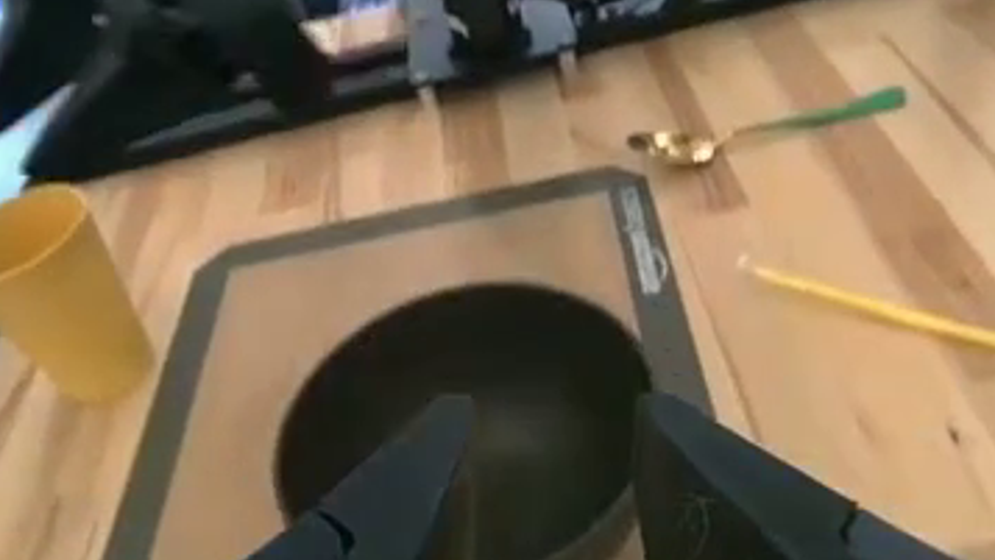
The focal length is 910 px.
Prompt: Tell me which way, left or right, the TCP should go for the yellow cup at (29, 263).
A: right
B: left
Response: B

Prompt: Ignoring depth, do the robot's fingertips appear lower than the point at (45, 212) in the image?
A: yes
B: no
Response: A

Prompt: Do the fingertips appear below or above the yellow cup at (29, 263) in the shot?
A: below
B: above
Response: A

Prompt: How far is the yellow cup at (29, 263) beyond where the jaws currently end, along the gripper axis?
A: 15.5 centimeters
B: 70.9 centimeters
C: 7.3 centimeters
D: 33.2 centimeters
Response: D

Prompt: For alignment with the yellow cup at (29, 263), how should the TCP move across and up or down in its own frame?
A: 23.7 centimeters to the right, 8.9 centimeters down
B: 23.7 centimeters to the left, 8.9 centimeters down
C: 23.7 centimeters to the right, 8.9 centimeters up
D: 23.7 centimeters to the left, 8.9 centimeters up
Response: B

